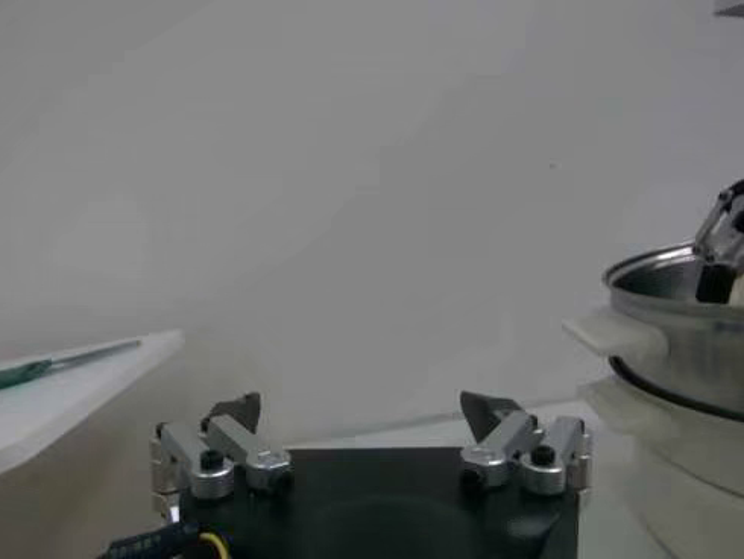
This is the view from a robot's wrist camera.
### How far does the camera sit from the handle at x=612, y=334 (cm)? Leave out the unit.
35

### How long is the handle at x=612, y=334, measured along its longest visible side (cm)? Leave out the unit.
7

